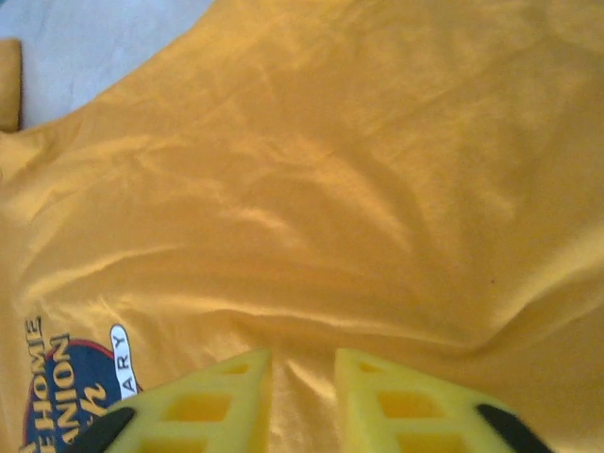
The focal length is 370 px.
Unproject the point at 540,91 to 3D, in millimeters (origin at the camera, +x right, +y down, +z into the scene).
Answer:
(93, -53, 141)

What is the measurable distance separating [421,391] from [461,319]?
3.70 inches

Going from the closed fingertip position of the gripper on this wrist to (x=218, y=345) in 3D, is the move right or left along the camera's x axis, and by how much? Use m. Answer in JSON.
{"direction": "left", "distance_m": 0.046}

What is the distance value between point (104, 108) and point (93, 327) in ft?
0.513

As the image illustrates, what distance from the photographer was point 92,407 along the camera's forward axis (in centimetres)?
25.9

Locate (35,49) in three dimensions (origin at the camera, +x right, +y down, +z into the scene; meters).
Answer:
(-0.219, -0.149, 0.306)

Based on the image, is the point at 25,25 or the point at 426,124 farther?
the point at 25,25

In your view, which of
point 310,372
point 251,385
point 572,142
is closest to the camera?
point 251,385

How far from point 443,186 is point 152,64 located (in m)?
0.199

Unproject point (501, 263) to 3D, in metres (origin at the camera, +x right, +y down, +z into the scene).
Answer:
(0.081, 0.014, 0.146)

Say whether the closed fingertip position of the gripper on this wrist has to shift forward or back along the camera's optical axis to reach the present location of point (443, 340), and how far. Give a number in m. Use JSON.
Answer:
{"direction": "forward", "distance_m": 0.062}

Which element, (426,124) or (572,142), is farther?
(426,124)

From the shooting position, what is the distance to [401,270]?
164 mm

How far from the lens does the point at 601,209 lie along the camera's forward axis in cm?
13.2

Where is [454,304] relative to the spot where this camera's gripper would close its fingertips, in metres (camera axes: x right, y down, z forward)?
(0.064, -0.003, 0.061)

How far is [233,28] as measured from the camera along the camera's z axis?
0.210 meters

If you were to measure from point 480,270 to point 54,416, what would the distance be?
1.043 feet

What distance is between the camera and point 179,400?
0.226ft

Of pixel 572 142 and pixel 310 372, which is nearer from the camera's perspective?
pixel 572 142

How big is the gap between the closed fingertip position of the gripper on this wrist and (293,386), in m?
0.104

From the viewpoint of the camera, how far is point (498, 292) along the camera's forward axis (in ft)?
0.479

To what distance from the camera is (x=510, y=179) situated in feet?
0.476

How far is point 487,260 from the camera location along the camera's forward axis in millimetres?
148

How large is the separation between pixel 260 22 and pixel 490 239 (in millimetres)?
162

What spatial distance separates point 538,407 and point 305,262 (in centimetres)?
11.1

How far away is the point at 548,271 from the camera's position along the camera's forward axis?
0.139 meters

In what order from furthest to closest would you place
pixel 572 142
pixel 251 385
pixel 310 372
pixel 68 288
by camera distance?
pixel 68 288 > pixel 310 372 > pixel 572 142 > pixel 251 385
